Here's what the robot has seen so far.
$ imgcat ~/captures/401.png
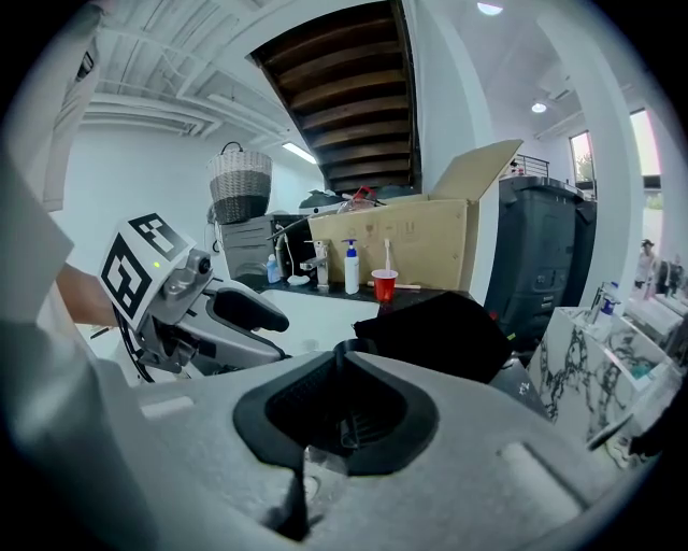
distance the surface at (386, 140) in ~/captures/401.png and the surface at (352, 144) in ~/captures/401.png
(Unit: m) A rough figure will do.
0.4 m.
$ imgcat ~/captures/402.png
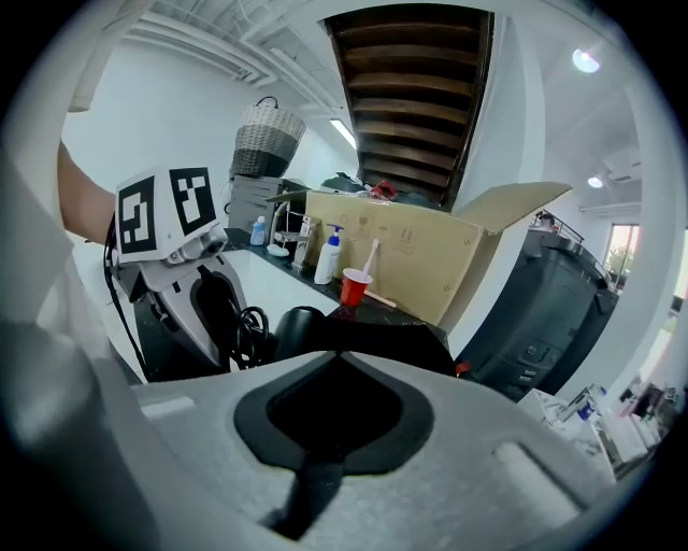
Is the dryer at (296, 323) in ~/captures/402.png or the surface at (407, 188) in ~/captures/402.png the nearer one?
The dryer at (296, 323) in ~/captures/402.png.
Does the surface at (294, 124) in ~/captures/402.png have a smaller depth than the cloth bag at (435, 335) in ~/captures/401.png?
No.
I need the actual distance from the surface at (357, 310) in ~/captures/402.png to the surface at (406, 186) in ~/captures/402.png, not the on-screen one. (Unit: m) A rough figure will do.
2.2 m.
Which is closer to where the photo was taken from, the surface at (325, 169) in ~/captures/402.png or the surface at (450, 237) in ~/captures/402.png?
The surface at (450, 237) in ~/captures/402.png.
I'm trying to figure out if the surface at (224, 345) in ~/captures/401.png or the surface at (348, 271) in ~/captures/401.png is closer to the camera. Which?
The surface at (224, 345) in ~/captures/401.png.
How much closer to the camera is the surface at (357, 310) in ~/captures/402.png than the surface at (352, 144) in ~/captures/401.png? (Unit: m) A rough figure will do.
1.3 m.
